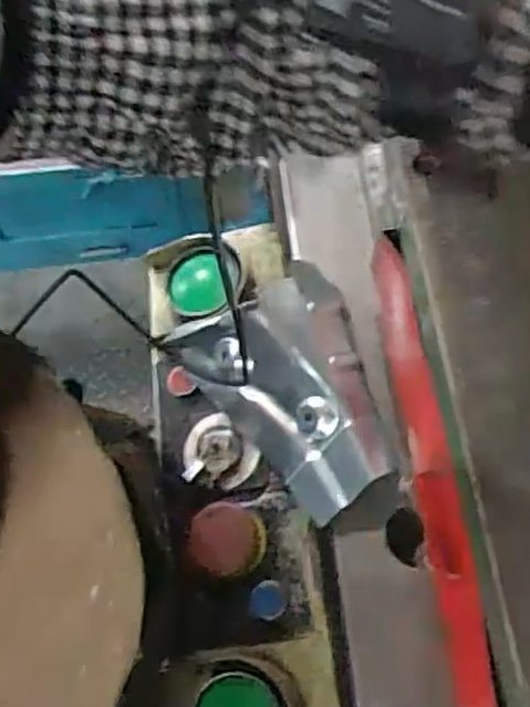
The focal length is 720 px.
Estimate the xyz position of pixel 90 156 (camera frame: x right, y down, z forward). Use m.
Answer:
(-0.072, -0.081, 0.299)

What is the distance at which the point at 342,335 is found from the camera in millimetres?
613

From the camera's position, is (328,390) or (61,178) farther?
(61,178)

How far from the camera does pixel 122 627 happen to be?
366 mm

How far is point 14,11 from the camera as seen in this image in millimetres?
239

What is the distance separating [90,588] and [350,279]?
38.9 cm

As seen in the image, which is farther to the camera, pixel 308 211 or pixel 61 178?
pixel 61 178

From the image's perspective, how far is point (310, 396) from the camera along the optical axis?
57.9 cm

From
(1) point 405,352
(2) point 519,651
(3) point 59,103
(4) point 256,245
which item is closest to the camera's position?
(3) point 59,103

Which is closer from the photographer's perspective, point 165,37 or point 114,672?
point 165,37

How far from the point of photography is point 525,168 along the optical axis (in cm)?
49.5

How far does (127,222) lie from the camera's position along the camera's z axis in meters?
1.089

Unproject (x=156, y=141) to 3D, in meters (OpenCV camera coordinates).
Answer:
(-0.045, -0.088, 0.303)

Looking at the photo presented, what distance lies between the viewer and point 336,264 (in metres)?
0.667

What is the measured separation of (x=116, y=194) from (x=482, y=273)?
66.8 cm

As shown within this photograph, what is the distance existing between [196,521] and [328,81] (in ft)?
1.244

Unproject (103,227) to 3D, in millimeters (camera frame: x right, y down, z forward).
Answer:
(-242, -189, 1088)

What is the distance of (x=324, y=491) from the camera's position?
22.48 inches

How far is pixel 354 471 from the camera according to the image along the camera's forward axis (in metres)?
0.560

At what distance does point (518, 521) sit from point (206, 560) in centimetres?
25.3

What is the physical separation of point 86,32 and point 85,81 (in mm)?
16

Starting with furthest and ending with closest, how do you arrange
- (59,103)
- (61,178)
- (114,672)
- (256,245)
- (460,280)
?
(61,178) → (256,245) → (460,280) → (114,672) → (59,103)

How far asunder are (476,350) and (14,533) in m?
0.333
